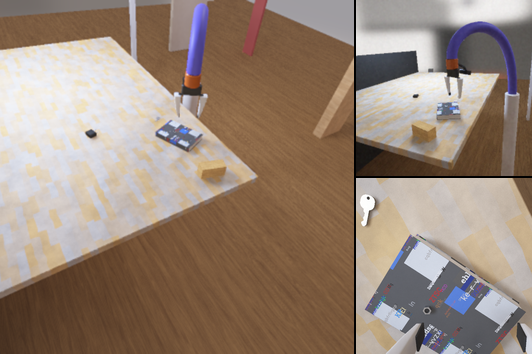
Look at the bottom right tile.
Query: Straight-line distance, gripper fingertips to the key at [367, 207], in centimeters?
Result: The fingertips are 19.2 centimeters from the key at [367, 207].
